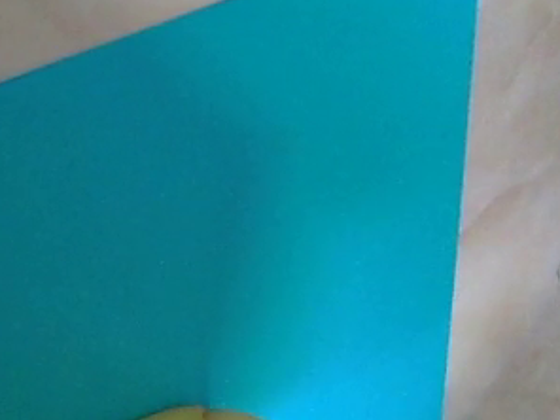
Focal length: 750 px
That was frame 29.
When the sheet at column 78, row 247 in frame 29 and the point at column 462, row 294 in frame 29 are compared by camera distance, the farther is the point at column 462, row 294 in frame 29.
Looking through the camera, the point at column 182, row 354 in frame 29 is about 0.086 metres away.
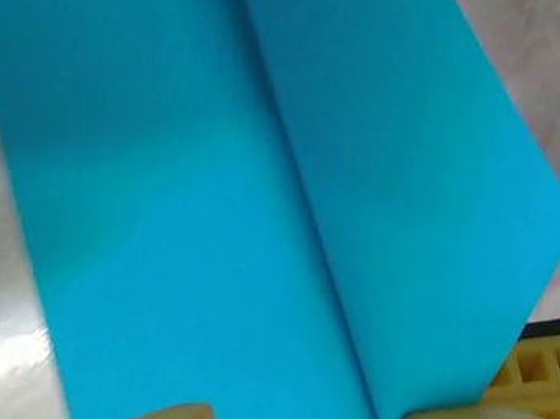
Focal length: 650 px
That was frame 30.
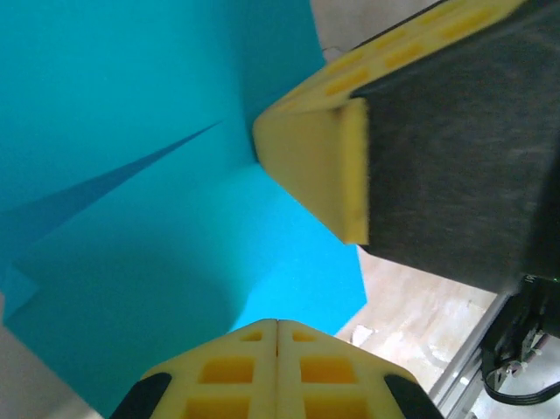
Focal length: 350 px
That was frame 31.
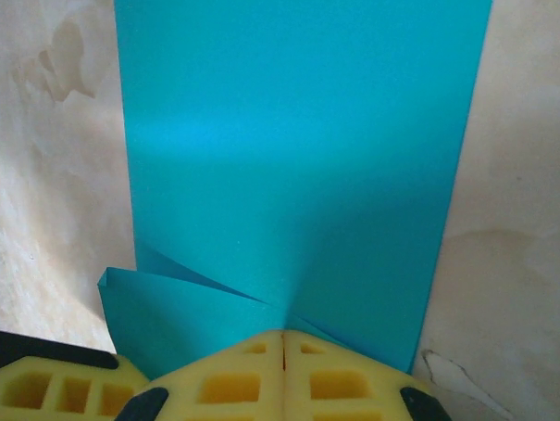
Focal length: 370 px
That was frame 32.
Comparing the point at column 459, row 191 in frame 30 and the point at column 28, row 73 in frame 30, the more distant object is the point at column 459, row 191 in frame 30.
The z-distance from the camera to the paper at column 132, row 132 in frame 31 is 0.073 metres.
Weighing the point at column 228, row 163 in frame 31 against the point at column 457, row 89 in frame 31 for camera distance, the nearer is the point at column 457, row 89 in frame 31.
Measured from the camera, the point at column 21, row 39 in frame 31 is 0.061 metres away.
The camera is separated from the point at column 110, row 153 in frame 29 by 0.069 metres.
